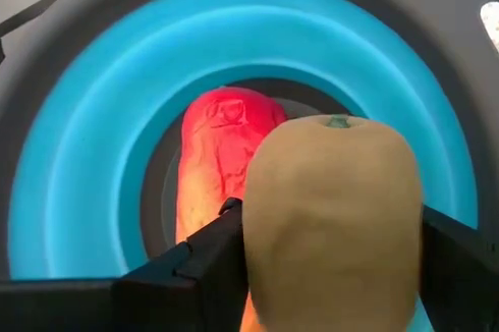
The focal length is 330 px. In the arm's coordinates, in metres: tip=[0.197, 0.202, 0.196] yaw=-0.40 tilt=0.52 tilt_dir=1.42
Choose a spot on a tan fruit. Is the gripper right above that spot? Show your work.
Tan fruit: at (334, 219)
Spot straight below the gripper: (325, 209)
Offset right in the picture ≈ 0.004 m
Offset up in the picture ≈ -0.002 m
Picture right, in the arm's axes = (cos(yaw), sin(yaw)) = (cos(-0.40), sin(-0.40)) = (0.921, -0.389)
Picture up, in the arm's axes = (-sin(yaw), cos(yaw)) = (0.389, 0.921)
Move = offset right × picture right + offset up × picture up = 0.004 × (0.921, -0.389) + (-0.002) × (0.389, 0.921) = (0.003, -0.003) m
New position = tip + move = (0.197, 0.202) + (0.003, -0.003) = (0.200, 0.199) m
Distance to move = √(0.003² + (-0.003)²) = 0.004 m
Lined up (within 0.02 m)? 0.004 < 0.02, so yes
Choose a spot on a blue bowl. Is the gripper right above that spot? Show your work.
Blue bowl: at (88, 169)
Spot straight below the gripper: (325, 209)
Offset right in the picture ≈ -0.115 m
Offset up in the picture ≈ 0.019 m
Picture right, in the arm's axes = (cos(yaw), sin(yaw)) = (cos(-0.40), sin(-0.40)) = (0.921, -0.389)
Picture up, in the arm's axes = (-sin(yaw), cos(yaw)) = (0.389, 0.921)
Move = offset right × picture right + offset up × picture up = -0.115 × (0.921, -0.389) + 0.019 × (0.389, 0.921) = (-0.099, 0.062) m
New position = tip + move = (0.197, 0.202) + (-0.099, 0.062) = (0.098, 0.264) m
Distance to move = √((-0.099)² + 0.062²) = 0.117 m
Lined up (within 0.02 m)? 0.117 ≥ 0.02, so no
